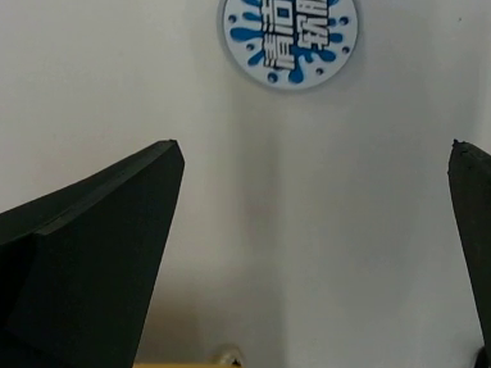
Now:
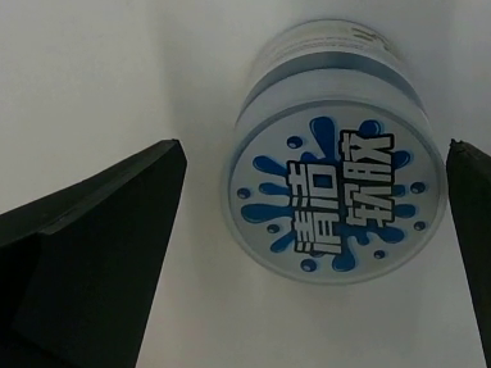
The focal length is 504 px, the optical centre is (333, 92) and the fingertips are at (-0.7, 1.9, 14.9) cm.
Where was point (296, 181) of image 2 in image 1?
[266, 11]
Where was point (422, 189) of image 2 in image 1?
[346, 21]
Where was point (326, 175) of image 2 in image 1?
[285, 8]
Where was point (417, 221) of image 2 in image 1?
[344, 46]
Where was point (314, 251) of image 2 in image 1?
[276, 67]
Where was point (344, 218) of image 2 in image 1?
[296, 42]
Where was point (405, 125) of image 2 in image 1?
out of view
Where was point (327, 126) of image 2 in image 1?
out of view
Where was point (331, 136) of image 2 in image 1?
out of view
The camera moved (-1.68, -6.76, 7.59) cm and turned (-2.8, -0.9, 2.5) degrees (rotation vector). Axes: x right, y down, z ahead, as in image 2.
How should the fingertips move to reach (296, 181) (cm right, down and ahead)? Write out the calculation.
Same point in image 1: (266, 11)
Lens distortion: small
Without the rotation = (266, 11) rotated by (2.8, 0.9, -2.5) degrees = (269, -11)
Parallax in y = -11 − 181 = -192 px
Pixels from centre = -11 − 92 = -103 px
Depth = (focal length × move down − pixels from centre × move ahead) / parallax = (504 × (-6.76) − (-103) × 7.59) / (-192) = (-3407.04 − (-781.77)) / (-192) = -2625.27 / (-192) = 13.7 cm
Right of the camera = (x − centre x) × depth / focal length = (296 − 333) × 13.7 / 504 = -1.0 cm
Down from the camera = (y − centre y) × depth / focal length = (181 − 92) × 13.7 / 504 = 2.4 cm
Offset = (right, down, depth) − fingertips = (-1.0, 2.4, 13.7) − (-0.7, 1.9, 14.9) = (-0.3, 0.5, -1.2) cm
Would the fingertips close on that exact spot? yes
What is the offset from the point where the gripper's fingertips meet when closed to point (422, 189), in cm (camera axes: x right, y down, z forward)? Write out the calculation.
Same point in image 1: (346, 21)
Lens distortion: small
Without the rotation = (346, 21) rotated by (2.8, 0.9, -2.5) degrees = (350, -5)
Parallax in y = -5 − 189 = -194 px
Pixels from centre = -5 − 92 = -97 px
Depth = (focal length × move down − pixels from centre × move ahead) / parallax = (504 × (-6.76) − (-97) × 7.59) / (-194) = (-3407.04 − (-736.23)) / (-194) = -2670.81 / (-194) = 13.8 cm
Right of the camera = (x − centre x) × depth / focal length = (422 − 333) × 13.8 / 504 = 2.4 cm
Down from the camera = (y − centre y) × depth / focal length = (189 − 92) × 13.8 / 504 = 2.7 cm
Offset = (right, down, depth) − fingertips = (2.4, 2.7, 13.8) − (-0.7, 1.9, 14.9) = (3.1, 0.8, -1.1) cm
Would the fingertips close on that exact spot? maybe
